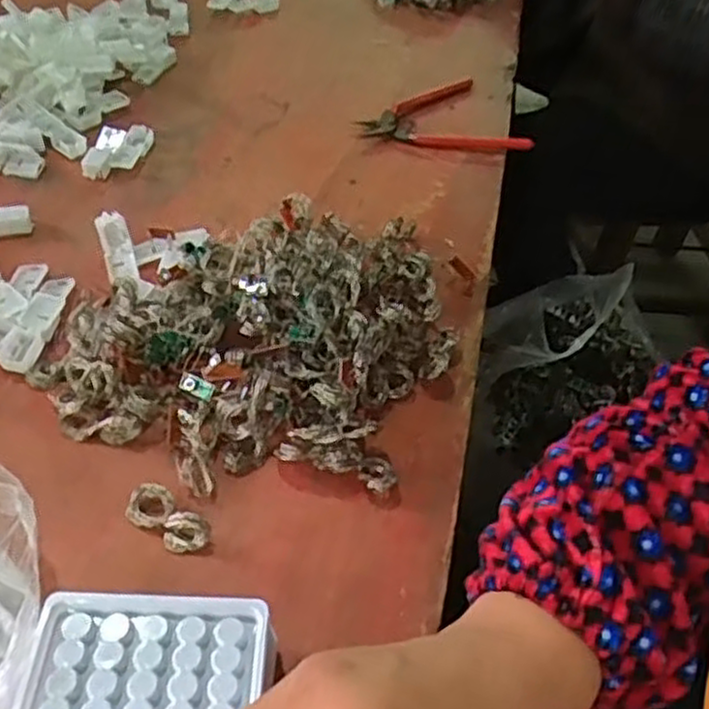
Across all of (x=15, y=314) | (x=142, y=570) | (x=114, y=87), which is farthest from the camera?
(x=114, y=87)

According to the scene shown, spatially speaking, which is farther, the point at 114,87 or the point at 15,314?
the point at 114,87

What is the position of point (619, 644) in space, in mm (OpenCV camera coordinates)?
(93, 102, 266)

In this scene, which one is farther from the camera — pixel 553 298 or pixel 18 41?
pixel 553 298

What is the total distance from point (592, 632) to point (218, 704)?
0.147 m

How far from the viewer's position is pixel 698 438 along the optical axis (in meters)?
0.322

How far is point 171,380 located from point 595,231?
1.015m

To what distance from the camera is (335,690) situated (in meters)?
0.224

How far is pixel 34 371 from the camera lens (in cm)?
44.5

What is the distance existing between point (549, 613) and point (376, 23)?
0.679 m

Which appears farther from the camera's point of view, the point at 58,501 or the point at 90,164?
the point at 90,164

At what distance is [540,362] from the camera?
37.78 inches

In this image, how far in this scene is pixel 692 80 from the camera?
81.8cm

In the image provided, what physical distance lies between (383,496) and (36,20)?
53.6 centimetres

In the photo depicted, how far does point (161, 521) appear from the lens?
0.383 meters

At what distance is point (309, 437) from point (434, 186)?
0.991 feet

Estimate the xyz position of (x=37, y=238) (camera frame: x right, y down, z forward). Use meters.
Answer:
(-0.223, -0.082, 0.535)

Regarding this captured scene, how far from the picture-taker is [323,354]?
0.434 m

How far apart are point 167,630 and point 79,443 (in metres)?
0.141

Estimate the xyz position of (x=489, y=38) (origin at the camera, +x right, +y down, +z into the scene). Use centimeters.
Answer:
(14.4, -33.6, 80.7)

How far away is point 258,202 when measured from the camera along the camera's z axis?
60.6 centimetres

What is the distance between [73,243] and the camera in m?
0.531

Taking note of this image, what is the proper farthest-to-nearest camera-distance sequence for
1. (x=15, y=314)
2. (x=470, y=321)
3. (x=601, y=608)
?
(x=470, y=321) > (x=15, y=314) > (x=601, y=608)
